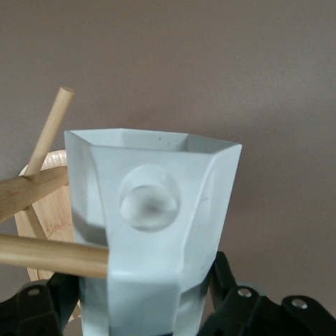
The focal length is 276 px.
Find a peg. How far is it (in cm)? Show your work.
Pixel: (20, 249)
Opposite edges: (19, 266), (23, 236)
Span in pixels = √((23 − 19)² + (266 − 236)²) = 30 px
True span ≈ 1.0 cm
Distance = focal length × true span / span in pixels = 276 × 1.0 / 30 = 9.2 cm
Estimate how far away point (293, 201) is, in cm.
39.5
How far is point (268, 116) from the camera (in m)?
0.381
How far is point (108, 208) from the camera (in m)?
0.098
